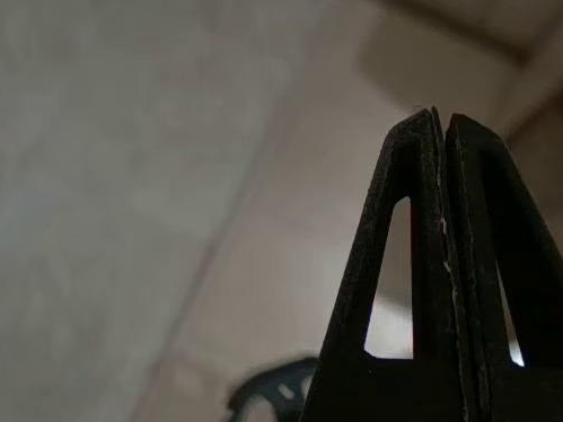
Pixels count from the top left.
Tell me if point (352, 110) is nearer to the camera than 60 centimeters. no
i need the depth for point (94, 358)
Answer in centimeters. 110.0 centimeters
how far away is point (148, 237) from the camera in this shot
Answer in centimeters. 111.9 centimeters
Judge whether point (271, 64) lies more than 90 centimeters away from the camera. yes
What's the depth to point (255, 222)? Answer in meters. 1.108 meters
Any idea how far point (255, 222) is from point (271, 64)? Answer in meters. 0.246 meters
